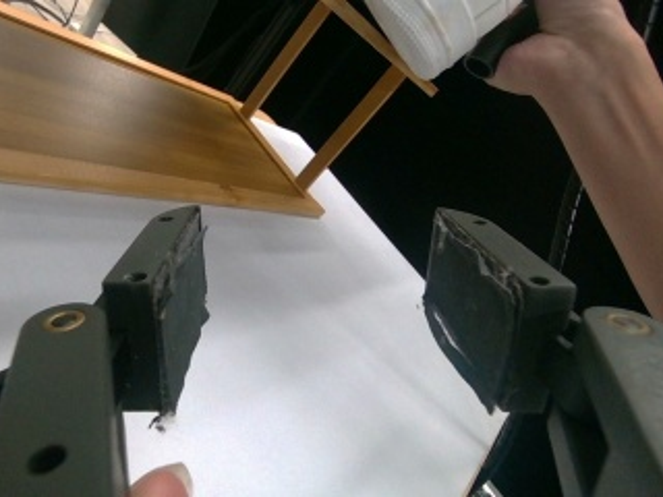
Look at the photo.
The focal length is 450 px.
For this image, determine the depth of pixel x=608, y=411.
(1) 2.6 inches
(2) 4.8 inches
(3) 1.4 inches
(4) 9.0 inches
(1) 2.6 inches
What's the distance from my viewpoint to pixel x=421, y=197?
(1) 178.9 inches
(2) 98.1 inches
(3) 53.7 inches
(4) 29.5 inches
(3) 53.7 inches
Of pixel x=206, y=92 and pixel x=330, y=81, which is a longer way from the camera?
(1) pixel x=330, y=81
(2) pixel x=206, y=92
(1) pixel x=330, y=81
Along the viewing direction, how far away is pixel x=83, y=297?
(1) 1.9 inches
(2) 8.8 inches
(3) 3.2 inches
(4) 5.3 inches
(2) 8.8 inches
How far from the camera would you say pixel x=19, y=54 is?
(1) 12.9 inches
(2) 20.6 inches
(1) 12.9 inches
